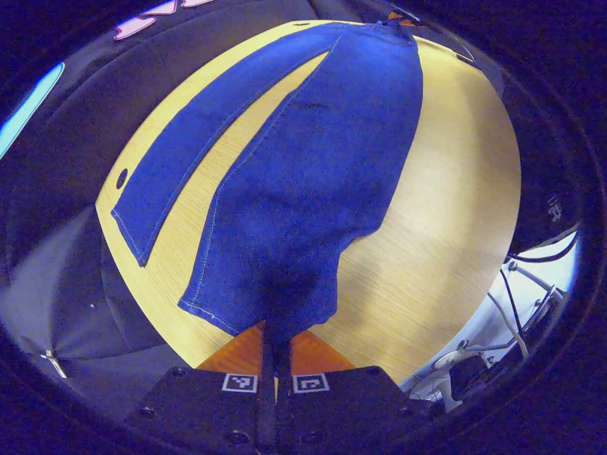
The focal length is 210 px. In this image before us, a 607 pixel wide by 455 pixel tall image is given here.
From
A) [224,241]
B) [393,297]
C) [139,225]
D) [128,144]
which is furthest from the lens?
[128,144]

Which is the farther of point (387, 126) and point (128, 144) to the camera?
point (128, 144)

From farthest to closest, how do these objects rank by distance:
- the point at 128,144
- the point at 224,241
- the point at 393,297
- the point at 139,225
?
the point at 128,144, the point at 139,225, the point at 224,241, the point at 393,297

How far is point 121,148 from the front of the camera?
34.7 centimetres

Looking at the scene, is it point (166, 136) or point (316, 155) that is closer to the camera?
point (316, 155)

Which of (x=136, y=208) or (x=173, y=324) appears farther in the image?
(x=136, y=208)

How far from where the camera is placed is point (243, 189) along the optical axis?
0.189 metres

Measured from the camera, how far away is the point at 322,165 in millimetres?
177

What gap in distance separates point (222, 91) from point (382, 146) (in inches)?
12.12

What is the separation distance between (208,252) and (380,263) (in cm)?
15.7

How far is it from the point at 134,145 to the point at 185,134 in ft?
0.856

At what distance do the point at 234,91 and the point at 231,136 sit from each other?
5.28 inches

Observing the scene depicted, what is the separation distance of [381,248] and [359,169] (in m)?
0.079

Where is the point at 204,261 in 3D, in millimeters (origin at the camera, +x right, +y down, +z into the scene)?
(-97, 39, 181)

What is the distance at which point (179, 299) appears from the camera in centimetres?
19.0

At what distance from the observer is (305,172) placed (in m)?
0.179

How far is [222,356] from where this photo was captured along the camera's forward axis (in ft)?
0.248

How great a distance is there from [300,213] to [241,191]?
68mm

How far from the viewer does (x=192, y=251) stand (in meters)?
0.200

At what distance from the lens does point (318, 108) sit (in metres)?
0.195

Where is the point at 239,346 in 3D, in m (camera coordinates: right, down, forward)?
(-0.033, 0.075, 0.089)

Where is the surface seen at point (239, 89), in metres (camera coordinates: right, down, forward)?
(-0.096, -0.267, 0.254)

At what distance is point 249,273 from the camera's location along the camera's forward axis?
0.166 meters
